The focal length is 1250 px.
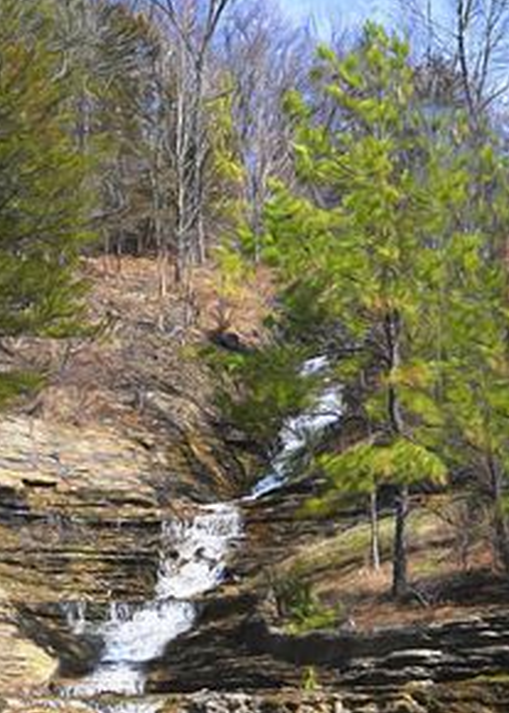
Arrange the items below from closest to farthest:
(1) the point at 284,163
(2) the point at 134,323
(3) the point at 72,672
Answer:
(3) the point at 72,672 < (2) the point at 134,323 < (1) the point at 284,163

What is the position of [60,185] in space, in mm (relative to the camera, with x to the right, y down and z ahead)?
(-4143, -3645, 26499)

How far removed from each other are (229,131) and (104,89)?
24.5 ft

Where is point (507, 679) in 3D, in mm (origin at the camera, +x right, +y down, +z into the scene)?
(3654, 4699, 18460)

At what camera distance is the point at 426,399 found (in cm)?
2205

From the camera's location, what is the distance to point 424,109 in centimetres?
2376

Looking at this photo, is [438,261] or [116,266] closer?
[438,261]

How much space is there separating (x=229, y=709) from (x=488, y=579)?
19.3ft

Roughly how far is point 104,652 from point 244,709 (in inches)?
197

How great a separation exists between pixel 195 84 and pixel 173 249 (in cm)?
652

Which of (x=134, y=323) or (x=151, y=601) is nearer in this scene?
(x=151, y=601)

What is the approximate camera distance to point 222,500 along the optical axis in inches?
1241

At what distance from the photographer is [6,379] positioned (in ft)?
82.6

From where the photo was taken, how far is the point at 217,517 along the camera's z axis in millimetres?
29612

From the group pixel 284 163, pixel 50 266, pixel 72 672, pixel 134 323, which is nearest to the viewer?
pixel 72 672

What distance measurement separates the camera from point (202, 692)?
2011cm

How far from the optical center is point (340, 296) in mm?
23267

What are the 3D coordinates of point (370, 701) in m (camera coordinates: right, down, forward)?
(1.71, 5.15, 18.74)

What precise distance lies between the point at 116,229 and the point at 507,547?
28471 millimetres

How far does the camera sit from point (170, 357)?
124ft

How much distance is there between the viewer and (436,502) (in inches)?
1005

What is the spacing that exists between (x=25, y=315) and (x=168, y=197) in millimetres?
21199

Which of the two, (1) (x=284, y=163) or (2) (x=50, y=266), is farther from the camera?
(1) (x=284, y=163)
